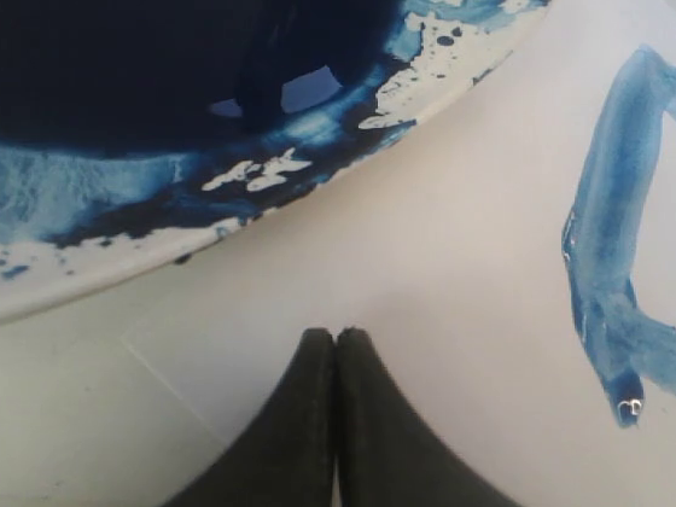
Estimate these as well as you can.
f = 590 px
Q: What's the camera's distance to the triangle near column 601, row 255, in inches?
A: I'd say 7.5 in.
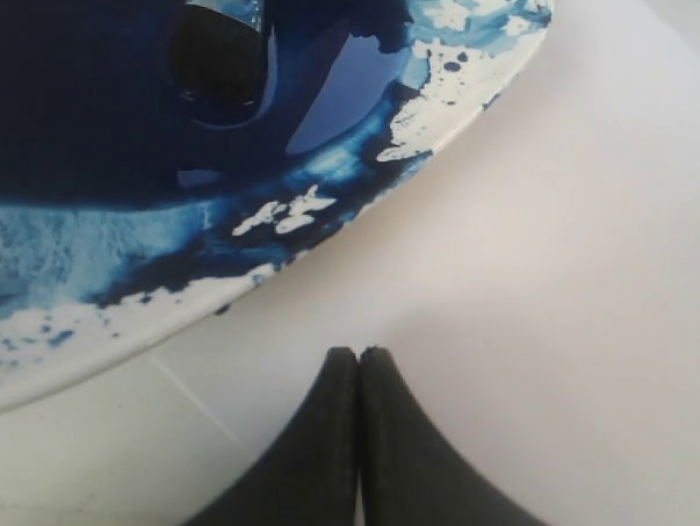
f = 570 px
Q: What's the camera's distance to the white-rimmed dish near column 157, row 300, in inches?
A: I'd say 4.0 in.
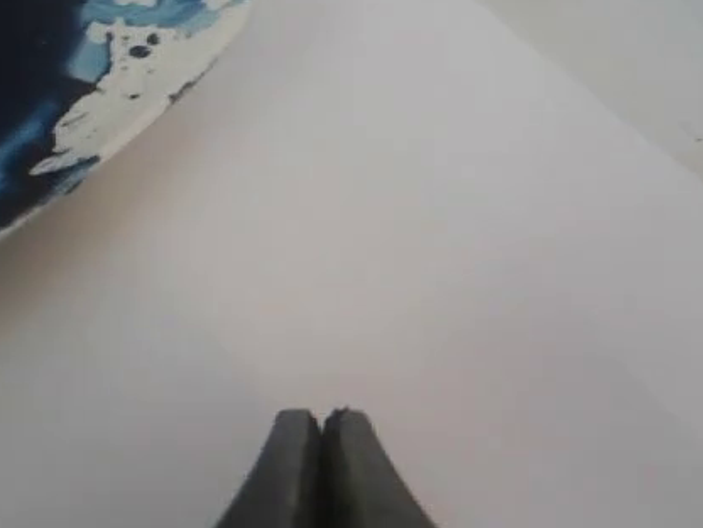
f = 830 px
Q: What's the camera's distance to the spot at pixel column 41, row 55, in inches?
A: I'd say 7.9 in.
